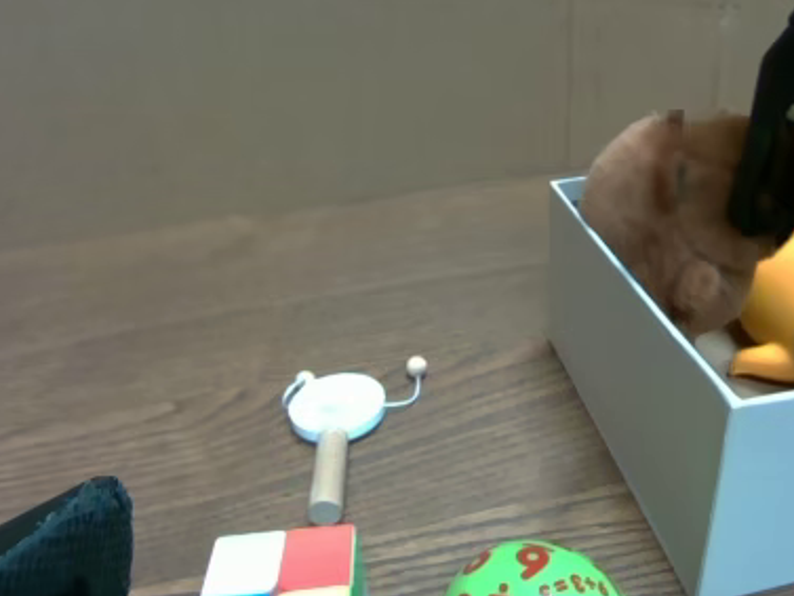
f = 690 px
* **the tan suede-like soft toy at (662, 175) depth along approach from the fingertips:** 21.7 cm.
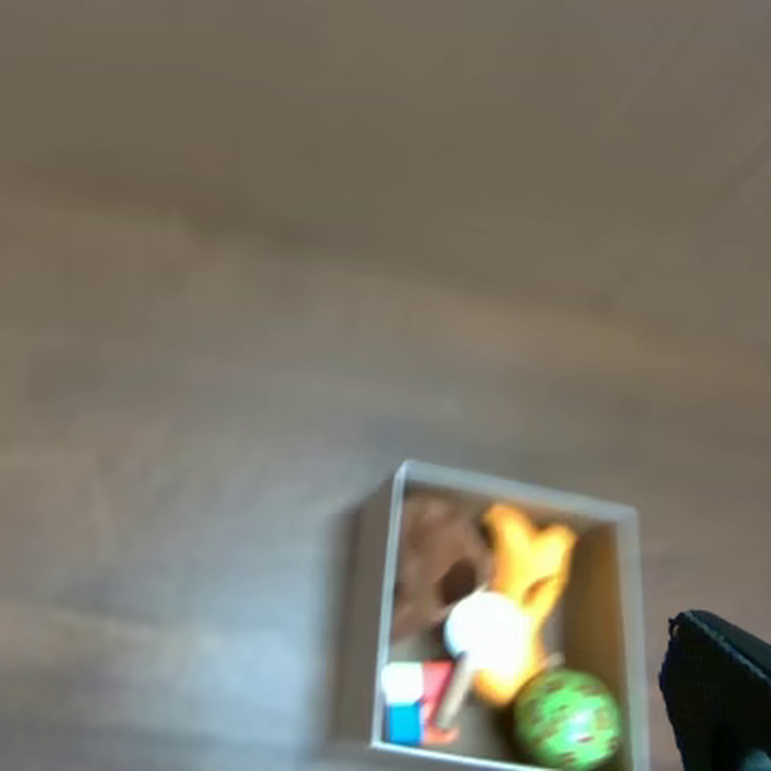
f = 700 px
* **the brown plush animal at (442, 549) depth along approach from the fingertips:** 30.9 cm.
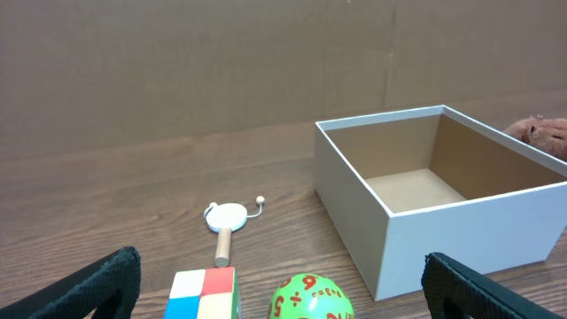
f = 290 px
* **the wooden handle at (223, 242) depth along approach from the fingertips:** 17.3 cm.
